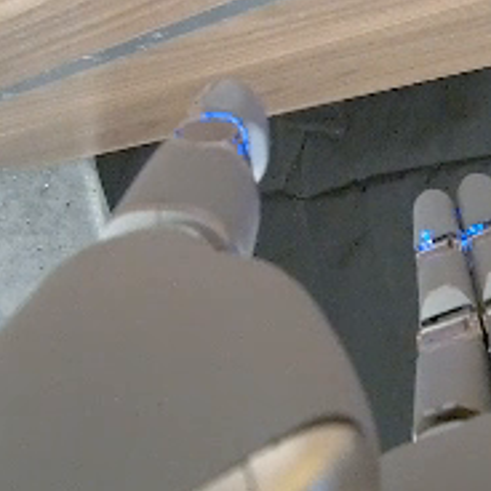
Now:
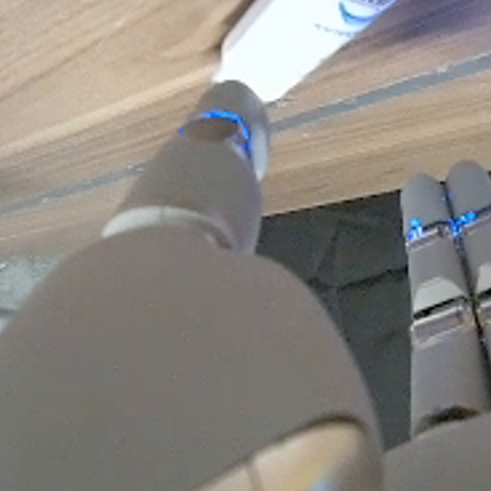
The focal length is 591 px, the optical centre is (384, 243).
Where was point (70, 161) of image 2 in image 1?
[26, 47]
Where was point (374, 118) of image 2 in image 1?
[320, 5]
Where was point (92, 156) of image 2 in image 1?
[46, 41]
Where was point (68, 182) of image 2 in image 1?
[26, 73]
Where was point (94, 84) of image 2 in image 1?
out of view
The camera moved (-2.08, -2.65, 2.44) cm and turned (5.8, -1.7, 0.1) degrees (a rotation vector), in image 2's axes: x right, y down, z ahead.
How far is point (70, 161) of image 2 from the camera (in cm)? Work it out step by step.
Match in image 1: (26, 47)
Lens distortion: small, but non-square pixels can throw off triangulation
Depth by eye ≈ 34.1 cm
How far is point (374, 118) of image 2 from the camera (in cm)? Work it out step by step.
Match in image 1: (320, 5)
Lens distortion: small, but non-square pixels can throw off triangulation
Depth by eye ≈ 32.0 cm
